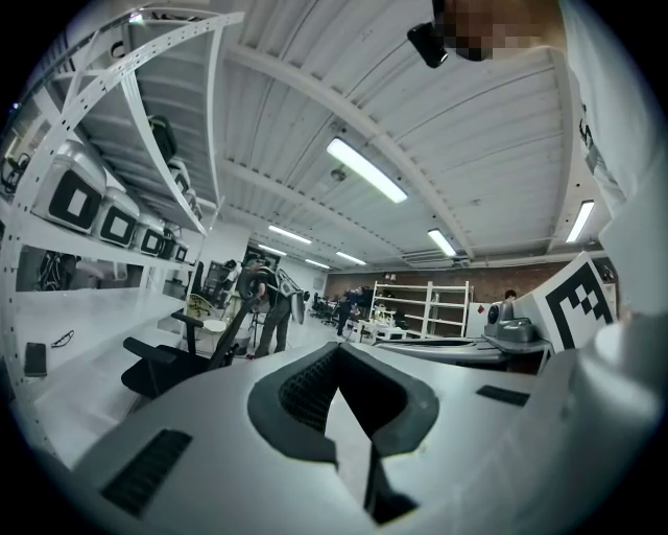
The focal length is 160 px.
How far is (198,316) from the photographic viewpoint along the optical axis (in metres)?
2.667

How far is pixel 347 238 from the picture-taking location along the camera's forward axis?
14.991 ft

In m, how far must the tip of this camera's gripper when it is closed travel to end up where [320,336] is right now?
4.130

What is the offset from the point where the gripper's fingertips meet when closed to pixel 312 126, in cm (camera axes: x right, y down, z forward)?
(-26.9, -170.9, 140.2)

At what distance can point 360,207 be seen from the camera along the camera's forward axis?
3007 millimetres

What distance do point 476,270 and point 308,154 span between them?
471.4 centimetres

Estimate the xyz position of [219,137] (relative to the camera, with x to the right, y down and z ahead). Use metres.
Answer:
(-1.741, -1.952, 1.674)

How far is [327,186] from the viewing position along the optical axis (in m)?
2.150

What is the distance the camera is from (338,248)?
515.1 centimetres

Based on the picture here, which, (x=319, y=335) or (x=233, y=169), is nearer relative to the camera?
(x=233, y=169)

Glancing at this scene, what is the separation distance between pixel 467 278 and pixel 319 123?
473.5 cm

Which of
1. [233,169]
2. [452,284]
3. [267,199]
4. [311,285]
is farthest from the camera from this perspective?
[311,285]

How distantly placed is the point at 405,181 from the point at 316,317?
4884 mm

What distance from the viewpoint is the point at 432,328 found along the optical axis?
3690 mm

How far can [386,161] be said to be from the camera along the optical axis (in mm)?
1793

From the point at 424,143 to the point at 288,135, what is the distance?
167.1cm

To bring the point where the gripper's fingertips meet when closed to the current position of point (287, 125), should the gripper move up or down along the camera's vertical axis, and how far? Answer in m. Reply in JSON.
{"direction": "up", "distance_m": 1.779}

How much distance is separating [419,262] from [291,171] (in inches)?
162.76

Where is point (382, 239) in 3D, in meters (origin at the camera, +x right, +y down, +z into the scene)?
(1.318, -0.717, 4.199)

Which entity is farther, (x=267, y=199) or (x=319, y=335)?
(x=319, y=335)

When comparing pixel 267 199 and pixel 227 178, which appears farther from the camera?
pixel 267 199

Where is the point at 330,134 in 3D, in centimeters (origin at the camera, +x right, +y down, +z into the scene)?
(-5.0, -158.5, 157.6)

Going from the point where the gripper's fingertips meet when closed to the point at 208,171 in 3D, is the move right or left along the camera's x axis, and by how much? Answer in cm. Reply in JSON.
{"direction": "left", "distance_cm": 110.7}

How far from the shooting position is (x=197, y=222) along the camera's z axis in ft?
3.870

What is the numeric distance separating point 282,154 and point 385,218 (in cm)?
230.0

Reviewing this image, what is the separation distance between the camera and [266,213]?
404.4 cm

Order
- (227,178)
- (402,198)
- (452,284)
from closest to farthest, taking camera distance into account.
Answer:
(402,198), (227,178), (452,284)
